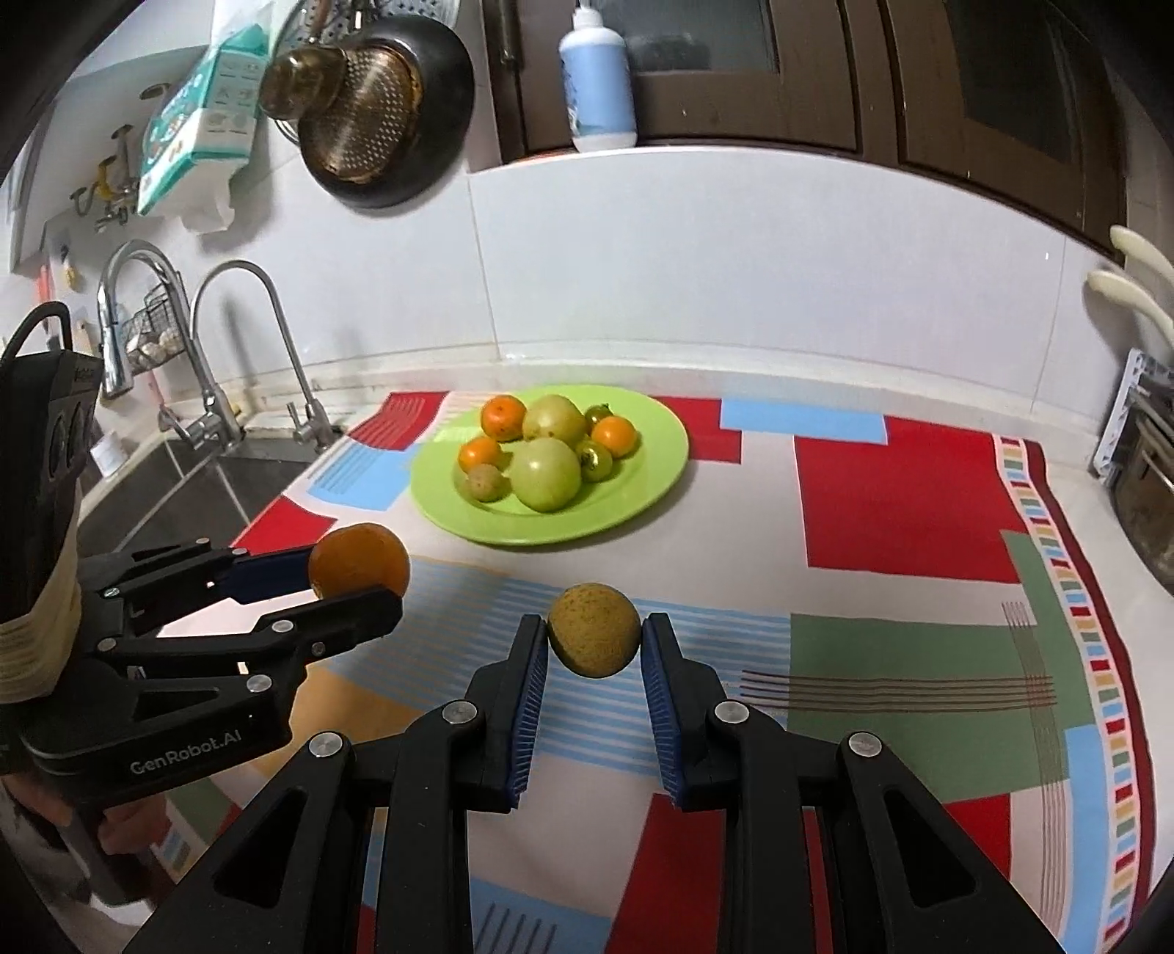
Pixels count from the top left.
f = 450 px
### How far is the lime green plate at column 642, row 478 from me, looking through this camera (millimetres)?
around 316 millimetres

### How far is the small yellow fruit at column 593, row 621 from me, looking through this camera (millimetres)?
around 110 millimetres

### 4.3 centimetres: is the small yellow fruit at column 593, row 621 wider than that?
nope

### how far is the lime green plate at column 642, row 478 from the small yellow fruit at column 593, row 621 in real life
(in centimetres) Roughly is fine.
around 21 centimetres

